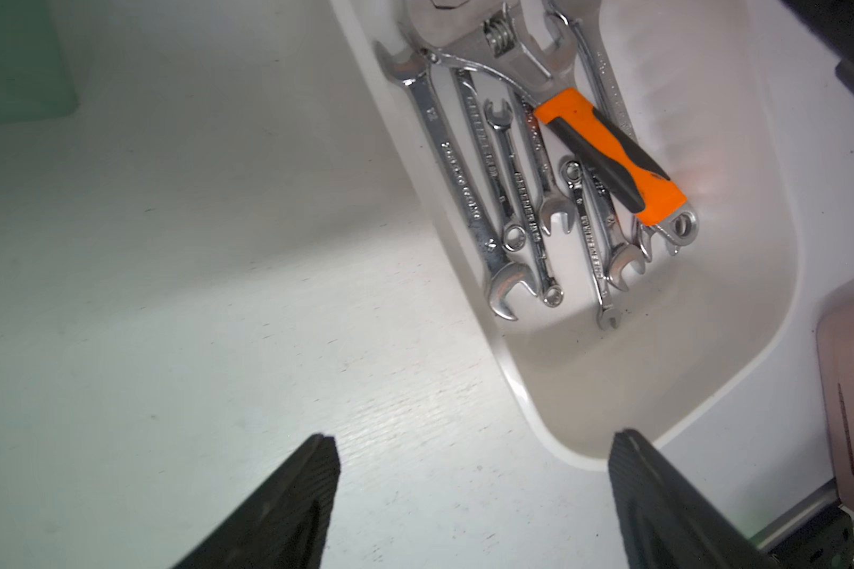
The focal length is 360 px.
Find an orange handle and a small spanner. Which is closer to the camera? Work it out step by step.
Orange handle: at (630, 173), depth ≈ 18.6 cm
Small spanner: at (608, 317), depth ≈ 21.6 cm
Depths: 18.6 < 21.6
Closer to the camera: orange handle
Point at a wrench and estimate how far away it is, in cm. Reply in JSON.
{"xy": [410, 73], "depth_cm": 17.5}
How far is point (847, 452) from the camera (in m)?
0.277
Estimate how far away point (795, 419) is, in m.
0.273
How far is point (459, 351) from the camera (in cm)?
19.3
